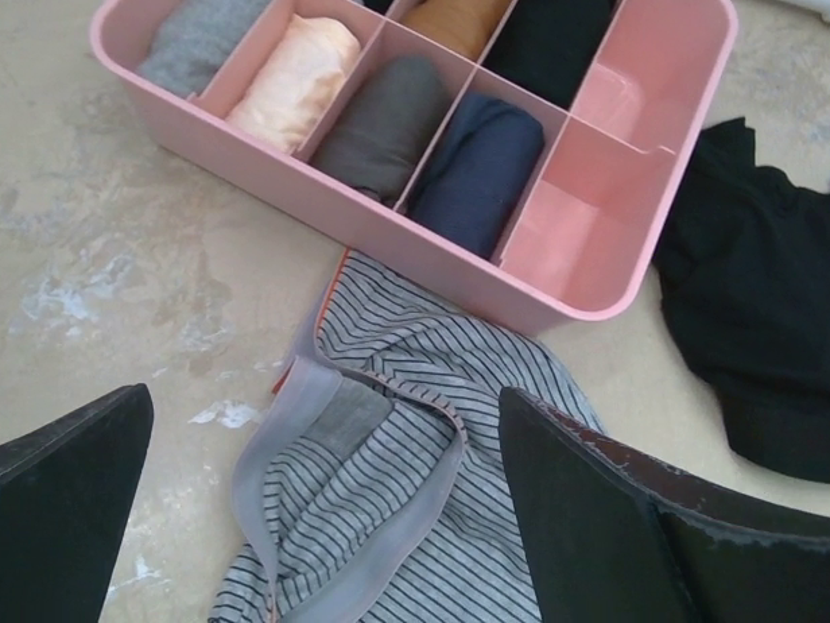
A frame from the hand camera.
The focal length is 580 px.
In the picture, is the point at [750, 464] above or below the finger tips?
Below

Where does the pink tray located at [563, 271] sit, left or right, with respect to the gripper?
Right

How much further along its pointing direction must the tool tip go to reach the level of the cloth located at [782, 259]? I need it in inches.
6.6in

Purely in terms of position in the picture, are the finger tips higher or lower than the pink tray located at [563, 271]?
Lower

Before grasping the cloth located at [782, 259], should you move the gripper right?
Yes

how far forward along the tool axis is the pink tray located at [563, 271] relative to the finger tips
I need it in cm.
18.5cm

